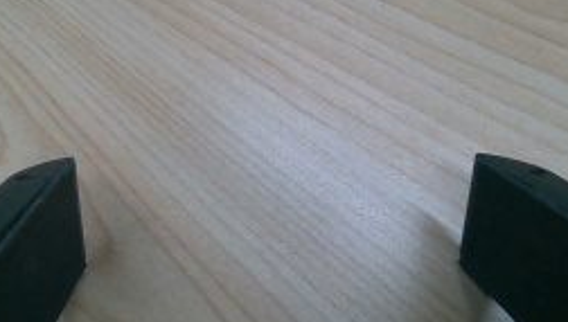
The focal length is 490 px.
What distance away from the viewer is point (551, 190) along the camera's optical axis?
7.8 cm

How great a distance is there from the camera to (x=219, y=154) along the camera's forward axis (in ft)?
0.38

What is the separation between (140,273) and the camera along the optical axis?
0.10 m

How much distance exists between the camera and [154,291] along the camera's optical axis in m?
0.10

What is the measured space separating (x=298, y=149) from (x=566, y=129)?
0.218ft

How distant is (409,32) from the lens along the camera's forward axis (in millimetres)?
137

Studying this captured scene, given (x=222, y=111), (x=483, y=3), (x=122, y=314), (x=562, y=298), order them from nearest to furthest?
1. (x=562, y=298)
2. (x=122, y=314)
3. (x=222, y=111)
4. (x=483, y=3)

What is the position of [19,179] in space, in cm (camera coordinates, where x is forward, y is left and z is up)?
(7.7, 4.4, -0.3)

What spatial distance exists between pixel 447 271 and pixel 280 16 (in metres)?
0.08

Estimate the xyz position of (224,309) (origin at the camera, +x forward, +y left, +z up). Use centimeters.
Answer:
(9.9, 1.2, -3.0)

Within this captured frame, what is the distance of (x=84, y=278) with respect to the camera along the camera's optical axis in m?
0.10

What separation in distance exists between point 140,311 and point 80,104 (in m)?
0.05

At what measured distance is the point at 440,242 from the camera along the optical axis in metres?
0.11

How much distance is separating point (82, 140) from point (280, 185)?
0.05 metres

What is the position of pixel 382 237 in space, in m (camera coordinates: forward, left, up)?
(0.110, -0.021, -0.017)

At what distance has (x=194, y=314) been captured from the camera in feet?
0.32

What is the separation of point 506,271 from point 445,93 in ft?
0.19

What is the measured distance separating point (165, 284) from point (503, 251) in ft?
0.21

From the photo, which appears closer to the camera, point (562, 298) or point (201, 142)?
point (562, 298)

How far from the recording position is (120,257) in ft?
0.33

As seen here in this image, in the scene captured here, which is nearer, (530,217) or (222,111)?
(530,217)

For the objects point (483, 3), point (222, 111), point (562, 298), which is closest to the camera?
point (562, 298)

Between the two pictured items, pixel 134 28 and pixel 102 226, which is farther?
pixel 134 28
